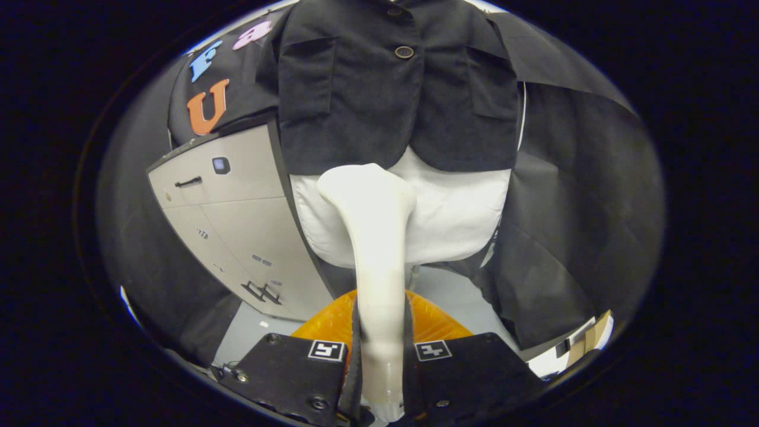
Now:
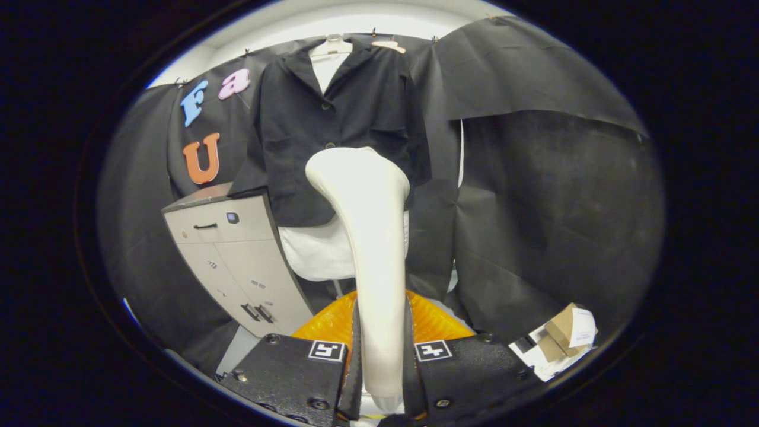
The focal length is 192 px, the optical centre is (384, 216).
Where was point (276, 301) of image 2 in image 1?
[284, 280]
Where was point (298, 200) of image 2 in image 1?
[333, 126]
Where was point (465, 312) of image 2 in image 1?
[495, 296]
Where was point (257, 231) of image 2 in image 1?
[257, 184]
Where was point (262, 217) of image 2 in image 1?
[266, 161]
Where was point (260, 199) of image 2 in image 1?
[262, 131]
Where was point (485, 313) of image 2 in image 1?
[521, 302]
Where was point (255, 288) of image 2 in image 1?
[258, 265]
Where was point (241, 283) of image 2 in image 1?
[240, 257]
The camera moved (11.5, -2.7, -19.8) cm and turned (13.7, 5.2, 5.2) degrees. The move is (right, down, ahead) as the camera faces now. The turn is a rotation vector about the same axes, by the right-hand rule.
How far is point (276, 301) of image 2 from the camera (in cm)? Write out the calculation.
In image 1: (284, 280)
Lens distortion: too large to triangulate
Depth by eye ~ 58.6 cm
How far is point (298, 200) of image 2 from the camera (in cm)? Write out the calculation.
In image 1: (333, 126)
Lens distortion: too large to triangulate
Depth by eye ~ 42.3 cm
